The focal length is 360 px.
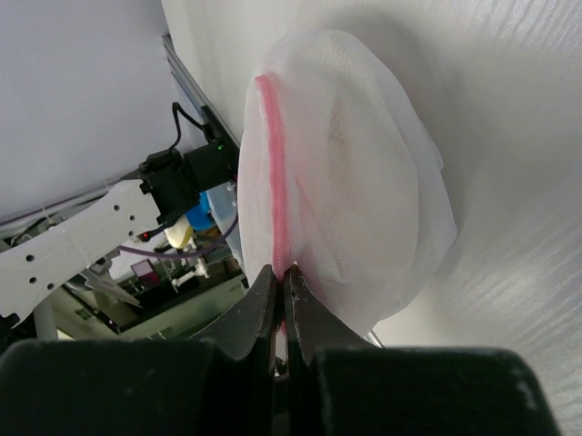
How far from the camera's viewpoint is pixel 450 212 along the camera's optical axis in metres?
0.168

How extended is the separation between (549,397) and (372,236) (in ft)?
0.393

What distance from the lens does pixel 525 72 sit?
0.114 m

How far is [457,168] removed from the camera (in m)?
0.157

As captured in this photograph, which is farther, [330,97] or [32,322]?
[32,322]

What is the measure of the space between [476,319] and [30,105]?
760 millimetres

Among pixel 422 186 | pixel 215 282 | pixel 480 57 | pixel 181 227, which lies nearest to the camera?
pixel 480 57

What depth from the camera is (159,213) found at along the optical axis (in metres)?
0.468

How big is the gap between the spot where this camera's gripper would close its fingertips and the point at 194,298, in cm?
536.6

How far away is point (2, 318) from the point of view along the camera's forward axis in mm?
326

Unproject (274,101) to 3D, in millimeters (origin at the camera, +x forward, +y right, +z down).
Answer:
(131, -6, -44)

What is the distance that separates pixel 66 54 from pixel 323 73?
2.136 feet

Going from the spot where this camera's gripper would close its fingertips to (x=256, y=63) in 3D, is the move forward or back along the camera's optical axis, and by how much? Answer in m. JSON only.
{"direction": "forward", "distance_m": 0.162}

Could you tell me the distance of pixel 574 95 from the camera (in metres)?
0.105

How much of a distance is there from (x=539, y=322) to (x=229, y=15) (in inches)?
12.96

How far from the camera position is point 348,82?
13.6cm

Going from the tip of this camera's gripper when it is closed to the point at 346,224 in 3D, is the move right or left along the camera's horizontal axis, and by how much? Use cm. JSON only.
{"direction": "right", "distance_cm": 2.5}

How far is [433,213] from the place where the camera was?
0.166 m

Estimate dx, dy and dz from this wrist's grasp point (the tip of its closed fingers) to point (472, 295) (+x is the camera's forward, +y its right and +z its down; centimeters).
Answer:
(3.6, 9.9, 1.9)

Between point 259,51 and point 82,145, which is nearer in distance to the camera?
point 259,51

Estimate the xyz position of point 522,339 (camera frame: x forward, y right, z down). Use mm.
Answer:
(166, 109, 56)

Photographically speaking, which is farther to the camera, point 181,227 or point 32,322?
point 32,322

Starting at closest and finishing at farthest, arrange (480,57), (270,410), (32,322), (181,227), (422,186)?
(270,410), (480,57), (422,186), (181,227), (32,322)

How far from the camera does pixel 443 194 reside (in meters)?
0.164

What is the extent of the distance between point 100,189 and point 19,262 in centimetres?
51.8

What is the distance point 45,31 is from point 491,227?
0.701 meters

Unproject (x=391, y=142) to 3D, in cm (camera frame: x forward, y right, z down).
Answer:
(13.8, 3.9, -3.1)
